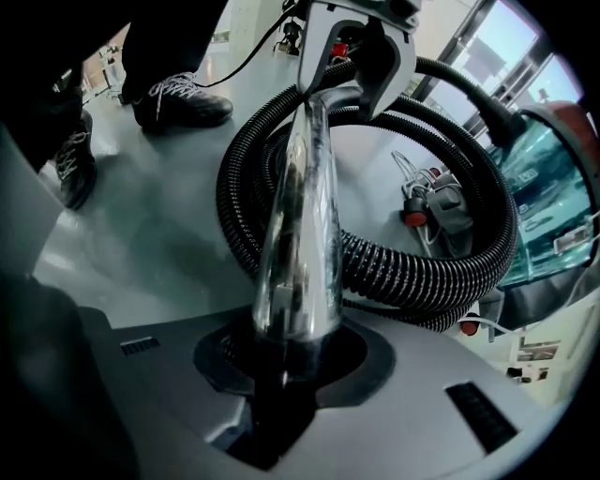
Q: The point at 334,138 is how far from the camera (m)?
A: 0.291 metres.
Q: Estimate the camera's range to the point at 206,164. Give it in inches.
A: 7.6 inches.
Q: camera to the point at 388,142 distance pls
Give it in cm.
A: 36.8 centimetres.
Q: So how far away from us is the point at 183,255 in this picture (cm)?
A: 14.2 centimetres.
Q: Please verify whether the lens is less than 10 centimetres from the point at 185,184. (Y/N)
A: N.
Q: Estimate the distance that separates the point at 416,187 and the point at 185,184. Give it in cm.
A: 46.5 centimetres.
